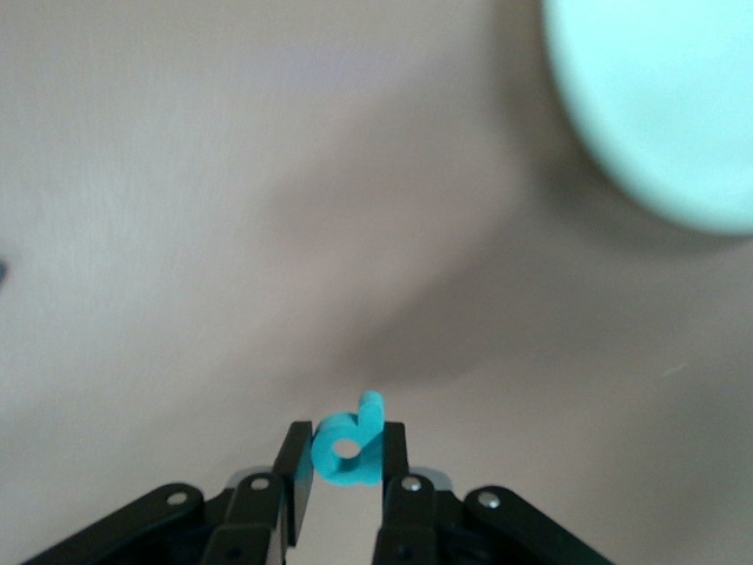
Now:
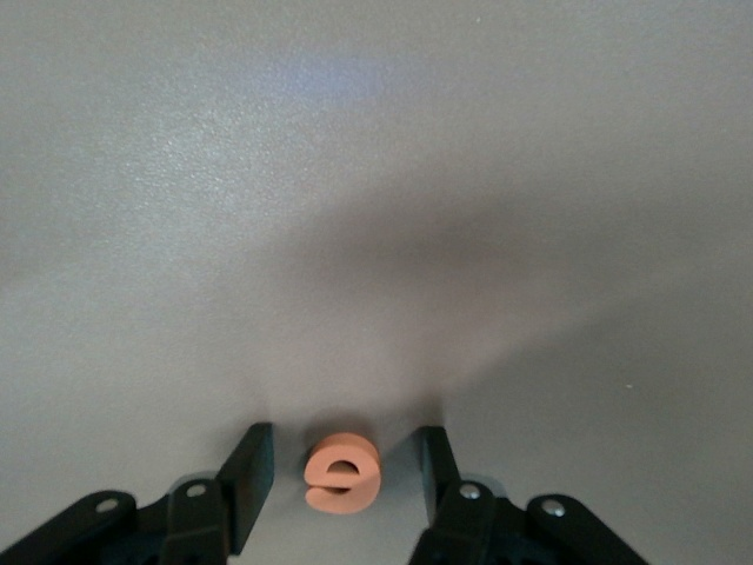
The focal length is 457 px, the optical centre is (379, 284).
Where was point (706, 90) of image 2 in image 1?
[369, 328]
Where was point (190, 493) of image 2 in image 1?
on the gripper
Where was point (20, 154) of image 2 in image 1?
out of view
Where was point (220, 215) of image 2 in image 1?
[73, 485]
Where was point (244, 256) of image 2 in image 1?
[98, 504]
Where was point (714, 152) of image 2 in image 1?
[388, 362]
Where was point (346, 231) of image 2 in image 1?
[162, 471]
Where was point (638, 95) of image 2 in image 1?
[326, 343]
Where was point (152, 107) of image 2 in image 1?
[0, 435]
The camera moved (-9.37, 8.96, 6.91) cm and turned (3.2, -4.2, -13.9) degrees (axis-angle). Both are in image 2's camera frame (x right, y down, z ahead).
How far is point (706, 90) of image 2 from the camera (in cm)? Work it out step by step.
Match in image 1: (369, 328)
Lens distortion: small
With the camera's turn undone = (369, 328) rotated by (-3.2, 4.2, 13.9) degrees = (389, 354)
Parallax in x = 389 - 706 = -317 px
Pixels from centre = 389 - 379 = 10 px
Depth = (focal length * move right - pixels from centre * move ahead) / parallax = (457 * (-9.37) - 10 * 6.91) / (-317) = (-4282.09 - 69.1) / (-317) = -4351.19 / (-317) = 13.7 cm
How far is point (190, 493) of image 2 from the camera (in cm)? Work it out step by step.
Match in image 1: it moves with the camera, so can't triangulate
Depth ~ 11.3 cm
